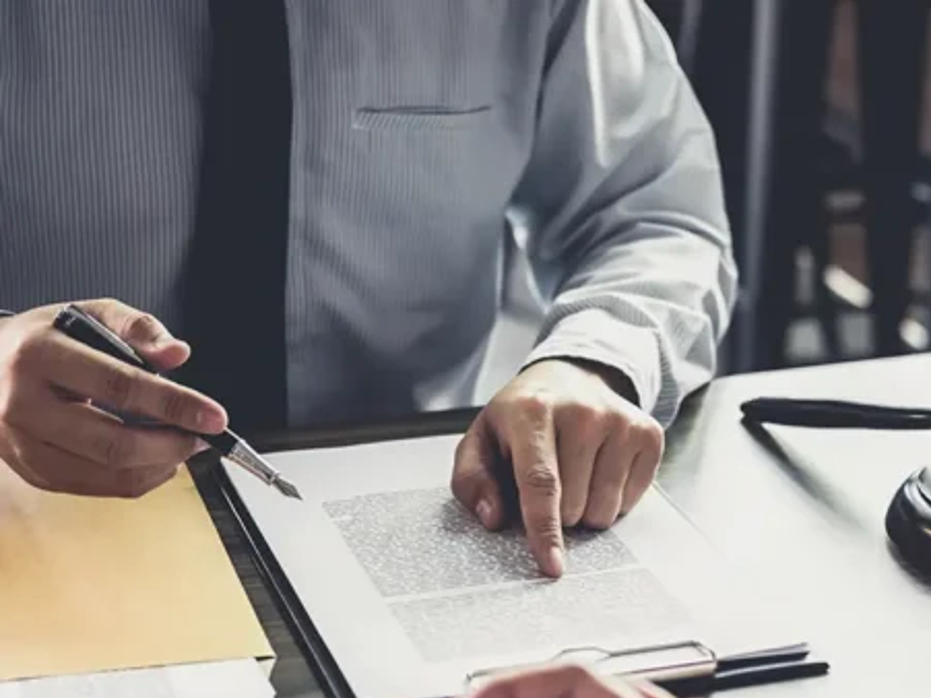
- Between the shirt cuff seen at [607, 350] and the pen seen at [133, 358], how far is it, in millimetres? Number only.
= 268
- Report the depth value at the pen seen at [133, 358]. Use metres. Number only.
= 1.265
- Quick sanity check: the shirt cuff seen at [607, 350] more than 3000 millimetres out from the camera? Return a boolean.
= False
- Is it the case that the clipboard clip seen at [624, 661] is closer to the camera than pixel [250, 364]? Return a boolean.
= True
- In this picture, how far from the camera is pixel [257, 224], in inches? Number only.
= 59.1
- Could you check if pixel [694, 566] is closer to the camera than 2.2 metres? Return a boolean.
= True
